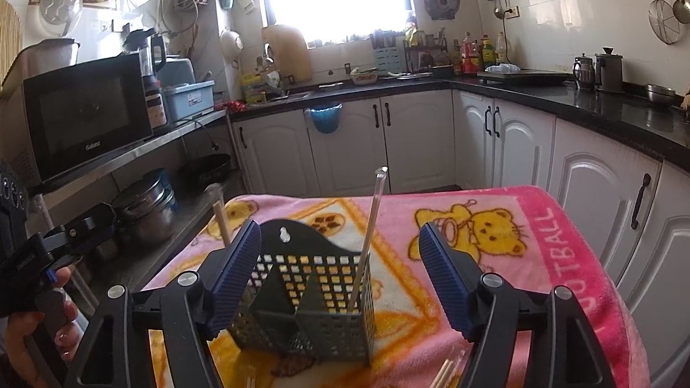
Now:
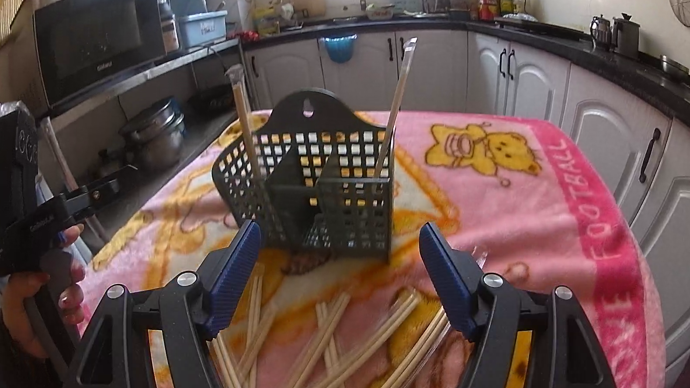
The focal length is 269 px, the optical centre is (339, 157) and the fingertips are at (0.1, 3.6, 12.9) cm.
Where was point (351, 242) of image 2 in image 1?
[333, 351]
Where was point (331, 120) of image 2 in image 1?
[307, 246]
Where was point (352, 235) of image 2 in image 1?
[333, 347]
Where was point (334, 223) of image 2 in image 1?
[315, 339]
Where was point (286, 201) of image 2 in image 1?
[271, 321]
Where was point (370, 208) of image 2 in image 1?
[347, 331]
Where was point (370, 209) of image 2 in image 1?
[347, 331]
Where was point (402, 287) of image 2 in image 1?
out of view
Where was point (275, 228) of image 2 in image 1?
[263, 338]
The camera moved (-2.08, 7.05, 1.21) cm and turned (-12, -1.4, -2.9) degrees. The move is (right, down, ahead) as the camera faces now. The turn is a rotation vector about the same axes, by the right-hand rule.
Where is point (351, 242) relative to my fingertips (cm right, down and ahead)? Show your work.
In image 1: (333, 351)
Lens distortion: too large to triangulate
Depth by eye ≈ 26.6 cm
Right of the camera ≈ 1.2 cm
Down from the camera ≈ 8.6 cm
Offset = (right, down, depth) - fingertips = (1.2, 8.6, 26.6) - (0.1, 3.6, 12.9) = (1.1, 5.0, 13.7) cm
Would the fingertips close on that exact spot? no
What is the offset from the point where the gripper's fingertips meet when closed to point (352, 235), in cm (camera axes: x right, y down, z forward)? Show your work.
In image 1: (333, 347)
Lens distortion: too large to triangulate
Depth by eye ≈ 25.7 cm
Right of the camera ≈ 1.3 cm
Down from the camera ≈ 7.6 cm
Offset = (right, down, depth) - fingertips = (1.3, 7.6, 25.7) - (0.1, 3.6, 12.9) = (1.2, 4.0, 12.8) cm
Would the fingertips close on that exact spot? no
